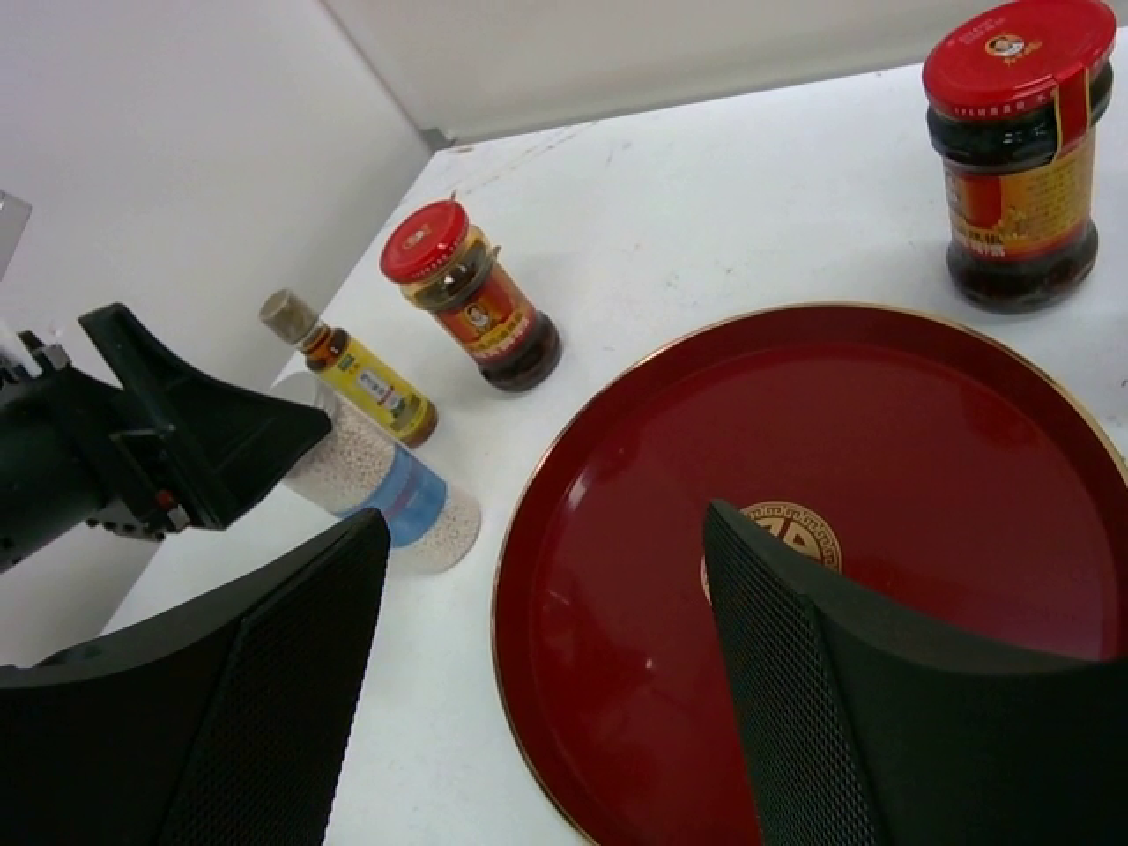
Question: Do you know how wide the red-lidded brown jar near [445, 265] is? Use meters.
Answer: Approximately 0.054 meters

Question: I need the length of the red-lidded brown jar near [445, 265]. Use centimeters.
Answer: Approximately 14.3 centimeters

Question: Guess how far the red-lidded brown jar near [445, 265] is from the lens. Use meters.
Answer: Approximately 0.424 meters

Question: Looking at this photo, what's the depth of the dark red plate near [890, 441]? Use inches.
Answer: Approximately 13.8 inches

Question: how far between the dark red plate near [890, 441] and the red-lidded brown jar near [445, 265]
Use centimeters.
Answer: Approximately 27.2 centimeters

